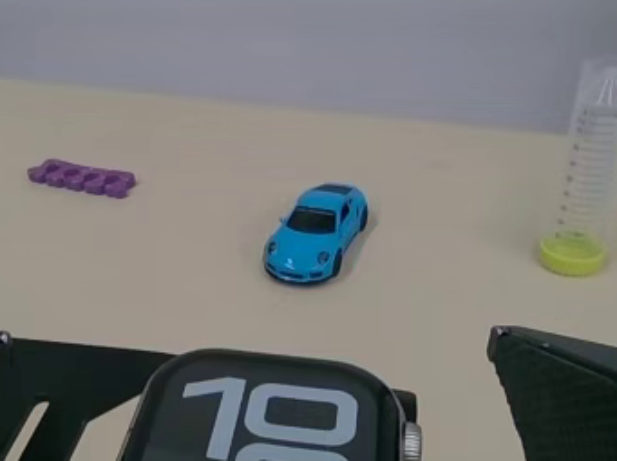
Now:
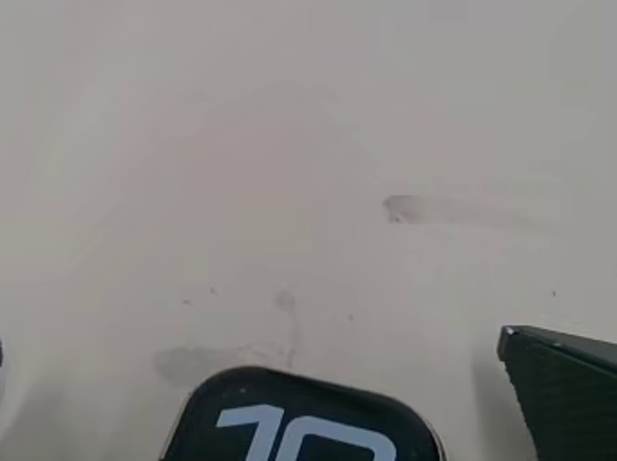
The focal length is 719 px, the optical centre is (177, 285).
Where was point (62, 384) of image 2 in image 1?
out of view
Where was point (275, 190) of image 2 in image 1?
out of view
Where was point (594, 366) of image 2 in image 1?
on the gripper
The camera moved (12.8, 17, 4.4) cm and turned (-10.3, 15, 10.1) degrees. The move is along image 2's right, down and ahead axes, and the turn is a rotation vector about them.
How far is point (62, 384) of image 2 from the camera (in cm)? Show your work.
In image 1: out of view, so can't triangulate
Depth ≈ 11.2 cm
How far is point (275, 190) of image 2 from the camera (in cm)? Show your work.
In image 1: out of view, so can't triangulate
Depth ≈ 14.1 cm
